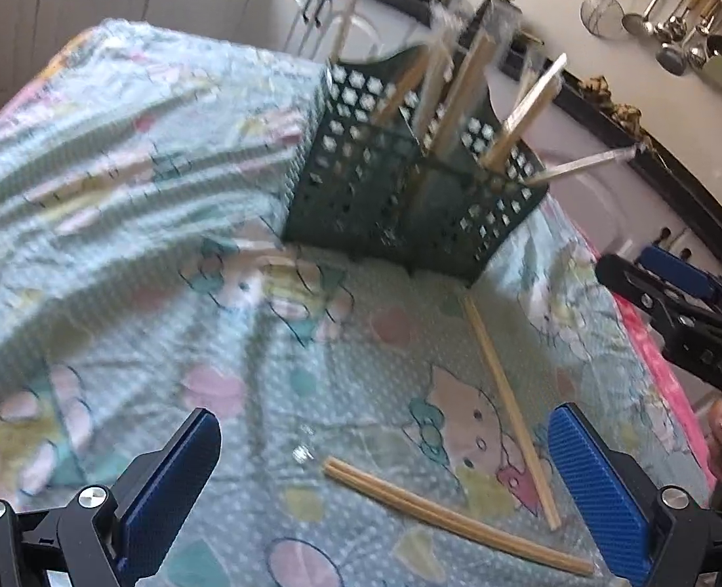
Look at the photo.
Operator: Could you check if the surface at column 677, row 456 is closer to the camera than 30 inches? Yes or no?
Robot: yes
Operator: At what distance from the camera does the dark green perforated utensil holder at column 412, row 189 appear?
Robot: 10.5 inches
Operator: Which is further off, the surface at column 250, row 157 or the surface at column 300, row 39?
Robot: the surface at column 300, row 39
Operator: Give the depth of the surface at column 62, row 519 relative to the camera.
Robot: 2.1 inches
